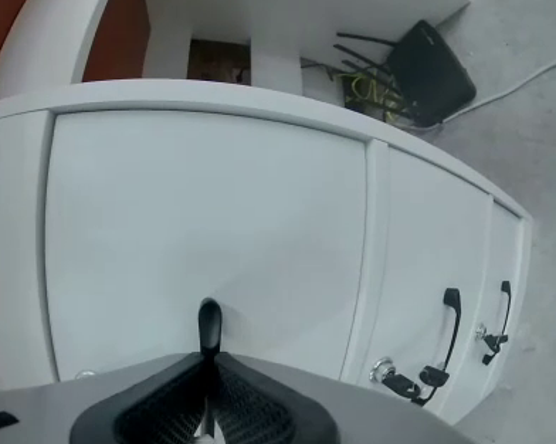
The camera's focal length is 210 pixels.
What's the distance from my viewpoint to the drawer at column 209, row 213? No need to be exact.

11 centimeters

From where the camera sits, does the spot at column 128, row 248 lie nearer than the spot at column 220, row 67?

Yes

Estimate the camera's range to the spot at column 217, row 241. No need to be exact.

11 centimeters

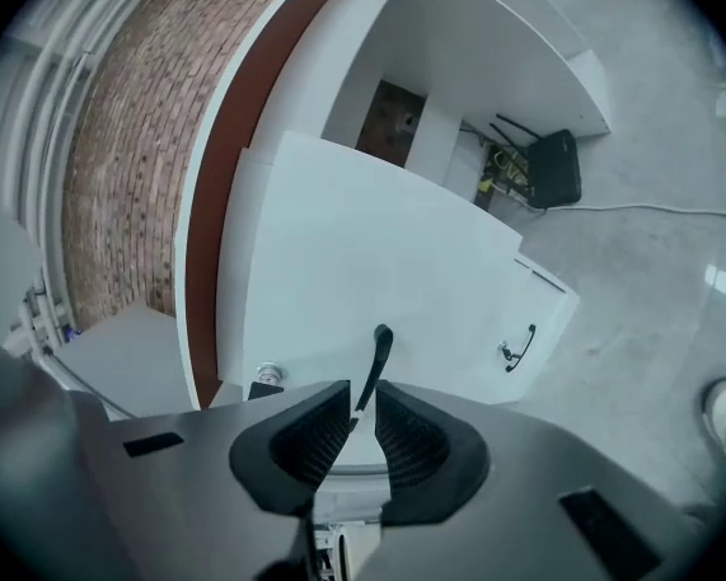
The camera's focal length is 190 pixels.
What's the distance from my viewpoint to the spot at column 210, row 204? No need to be exact.

15 centimeters

From where the camera sits, does the spot at column 416, row 160 lie nearer than the spot at column 502, row 321?

No

Estimate the camera's range to the spot at column 261, row 183. No need to be exact.

18 centimeters

